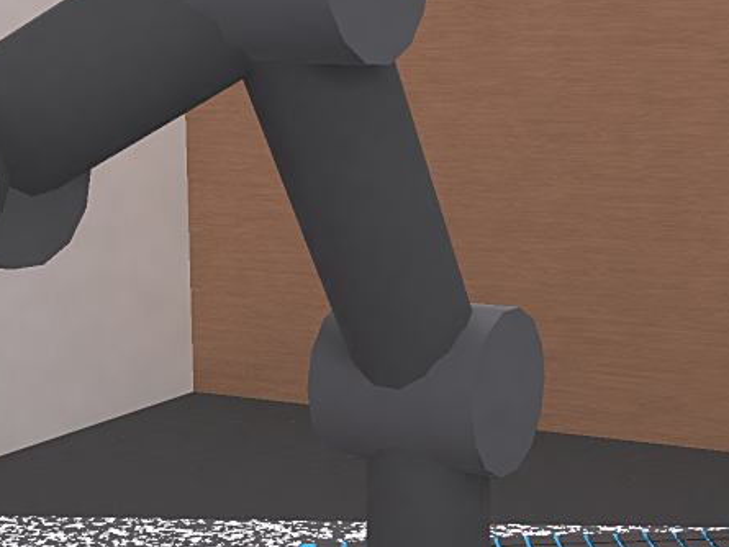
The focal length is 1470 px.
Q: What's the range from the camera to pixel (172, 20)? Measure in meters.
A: 0.556 m or so.
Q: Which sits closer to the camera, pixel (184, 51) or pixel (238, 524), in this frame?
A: Pixel (184, 51) is nearer the lens.
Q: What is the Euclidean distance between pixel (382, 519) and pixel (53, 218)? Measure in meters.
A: The distance is about 0.206 m.
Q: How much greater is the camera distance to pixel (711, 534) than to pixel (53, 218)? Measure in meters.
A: About 0.290 m further away.
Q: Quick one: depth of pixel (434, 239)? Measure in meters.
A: Pixel (434, 239) sits about 0.630 m away.
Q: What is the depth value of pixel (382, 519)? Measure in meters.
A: Pixel (382, 519) sits about 0.688 m away.
